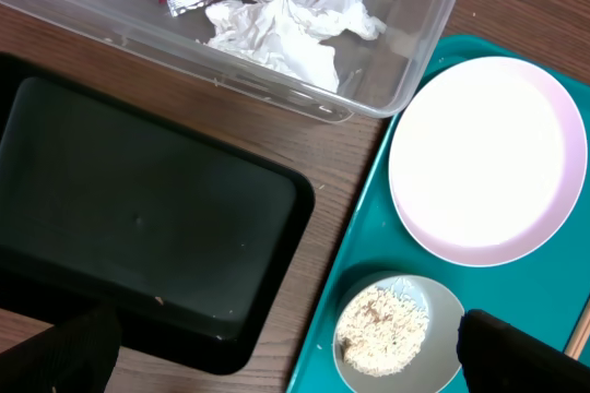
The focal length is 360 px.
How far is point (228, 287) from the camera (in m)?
0.330
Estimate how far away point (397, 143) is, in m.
0.308
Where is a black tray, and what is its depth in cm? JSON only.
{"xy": [108, 209], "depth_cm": 30.9}
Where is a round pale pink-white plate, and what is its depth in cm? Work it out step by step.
Position in the image: (490, 152)
Edges: (488, 57), (488, 265)
Size in pixels = 265 - 57 = 208 px
Real size ≈ 18.8 cm
Distance = focal length × real size / size in pixels = 360 × 18.8 / 208 = 32.5 cm
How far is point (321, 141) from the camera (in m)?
0.321
